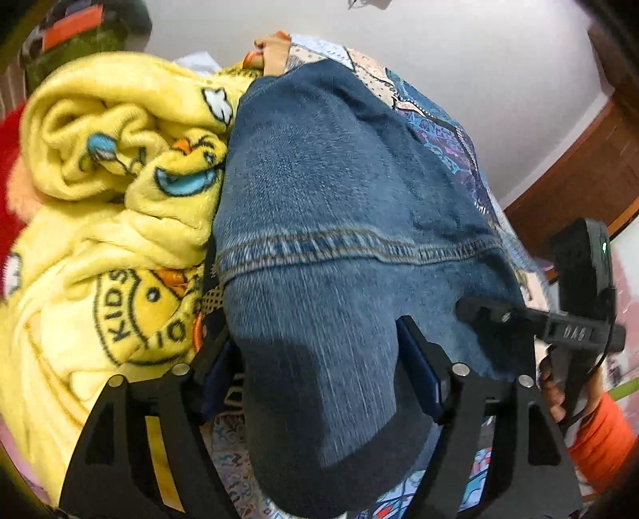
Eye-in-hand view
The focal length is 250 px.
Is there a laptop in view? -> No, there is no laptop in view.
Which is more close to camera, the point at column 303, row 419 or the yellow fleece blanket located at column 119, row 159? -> point at column 303, row 419
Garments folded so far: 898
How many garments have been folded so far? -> 898 garments.
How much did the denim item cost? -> Can't tell from the photo.
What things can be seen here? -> Denim garment, yellow fleece with cartoon prints, patterned fabrics, black gripper, part of a hand, orange sleeve, brown wooden surface, pale wall.
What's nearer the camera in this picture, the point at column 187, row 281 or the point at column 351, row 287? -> point at column 351, row 287
